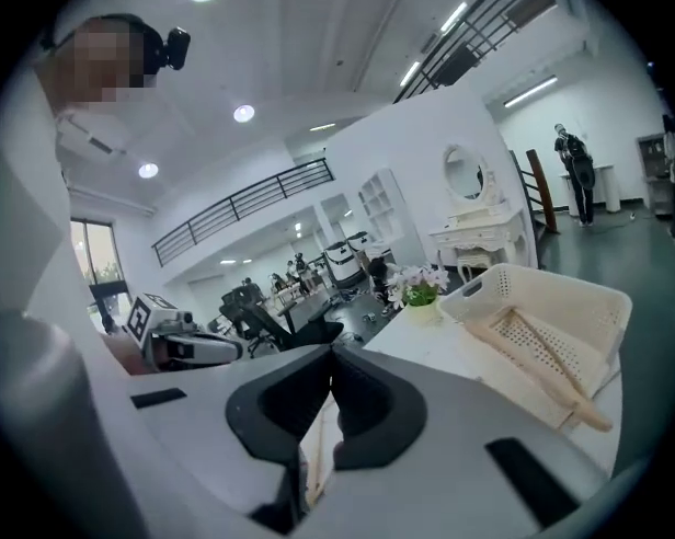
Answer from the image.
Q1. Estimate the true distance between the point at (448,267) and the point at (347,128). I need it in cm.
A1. 326.0

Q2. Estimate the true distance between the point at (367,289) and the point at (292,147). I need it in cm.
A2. 556.8

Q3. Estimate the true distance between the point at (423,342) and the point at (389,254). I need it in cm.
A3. 228.1

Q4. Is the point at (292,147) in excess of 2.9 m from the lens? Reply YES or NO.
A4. YES.

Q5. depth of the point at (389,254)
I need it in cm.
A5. 261.5

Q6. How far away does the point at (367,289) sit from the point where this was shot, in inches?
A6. 127.4

